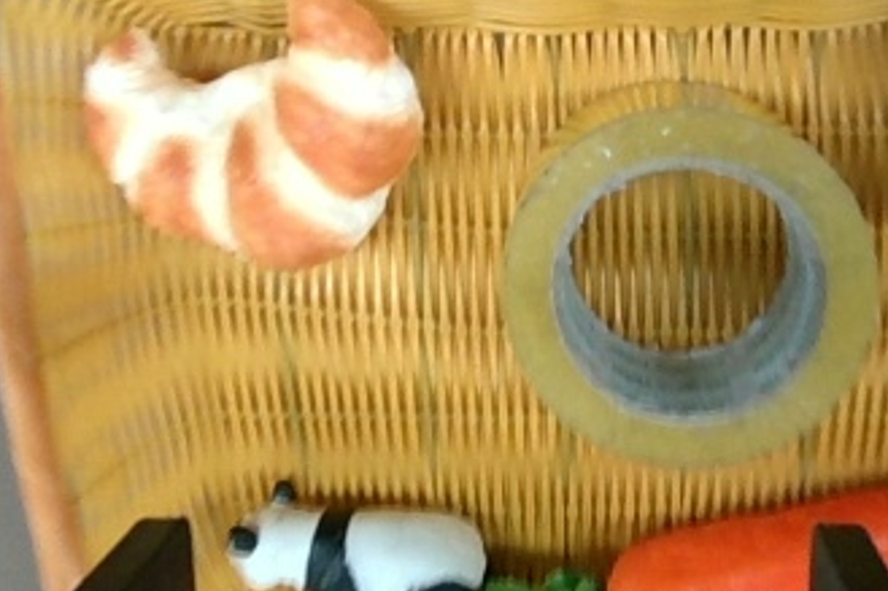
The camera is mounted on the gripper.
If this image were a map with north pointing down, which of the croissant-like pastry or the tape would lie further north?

the tape

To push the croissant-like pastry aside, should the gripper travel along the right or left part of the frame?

left

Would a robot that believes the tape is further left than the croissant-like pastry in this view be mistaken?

yes

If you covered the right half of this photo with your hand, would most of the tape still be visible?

no

